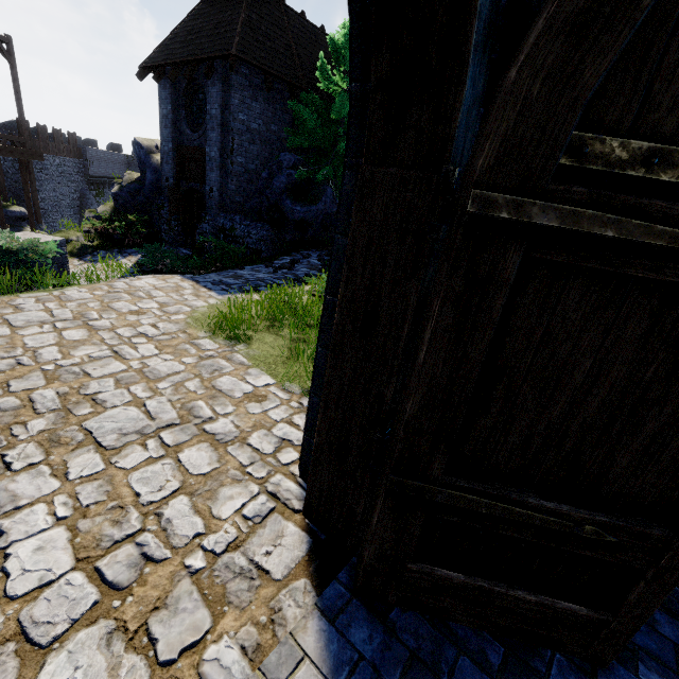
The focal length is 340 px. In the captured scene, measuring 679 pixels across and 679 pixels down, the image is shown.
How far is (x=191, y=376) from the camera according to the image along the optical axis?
12.2ft

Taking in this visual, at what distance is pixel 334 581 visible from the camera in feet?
6.41

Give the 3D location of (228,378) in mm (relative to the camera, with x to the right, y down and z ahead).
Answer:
(-1241, 434, 3801)

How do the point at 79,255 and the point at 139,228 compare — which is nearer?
the point at 79,255

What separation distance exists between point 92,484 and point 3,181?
105ft

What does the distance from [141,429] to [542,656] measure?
3.07 m

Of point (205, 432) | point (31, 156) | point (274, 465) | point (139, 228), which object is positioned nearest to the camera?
point (274, 465)

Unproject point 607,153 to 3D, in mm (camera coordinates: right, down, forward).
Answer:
(818, -569, 1037)

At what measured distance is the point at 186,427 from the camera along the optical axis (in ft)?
9.74

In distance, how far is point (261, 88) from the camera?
43.9 feet

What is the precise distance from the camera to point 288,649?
1632mm

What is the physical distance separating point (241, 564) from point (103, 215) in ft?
58.6

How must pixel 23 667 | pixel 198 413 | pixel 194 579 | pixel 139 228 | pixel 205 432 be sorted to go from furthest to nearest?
pixel 139 228 > pixel 198 413 > pixel 205 432 > pixel 194 579 > pixel 23 667

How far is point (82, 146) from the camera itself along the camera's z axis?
32.7m

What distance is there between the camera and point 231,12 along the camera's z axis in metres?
12.8

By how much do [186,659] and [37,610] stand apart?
2.52 feet

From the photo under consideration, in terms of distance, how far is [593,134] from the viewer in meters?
1.03

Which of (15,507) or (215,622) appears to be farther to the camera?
(15,507)

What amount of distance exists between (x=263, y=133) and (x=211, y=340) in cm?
1288

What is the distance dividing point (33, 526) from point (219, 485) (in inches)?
40.6

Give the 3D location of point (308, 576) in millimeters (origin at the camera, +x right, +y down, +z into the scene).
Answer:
(-182, 1381, 1978)

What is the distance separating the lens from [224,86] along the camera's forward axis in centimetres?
1285

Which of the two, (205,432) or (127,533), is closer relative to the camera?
(127,533)
